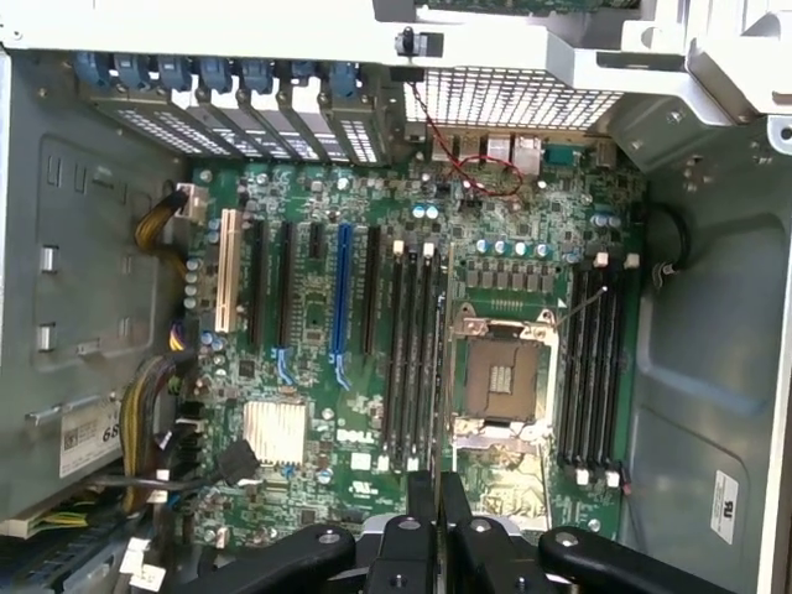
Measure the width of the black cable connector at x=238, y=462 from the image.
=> 2.5cm
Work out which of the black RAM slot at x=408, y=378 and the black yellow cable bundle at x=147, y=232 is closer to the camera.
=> the black yellow cable bundle
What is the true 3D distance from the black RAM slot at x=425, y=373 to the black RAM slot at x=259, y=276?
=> 13.6cm
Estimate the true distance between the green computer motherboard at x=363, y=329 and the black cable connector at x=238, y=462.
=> 11.9cm
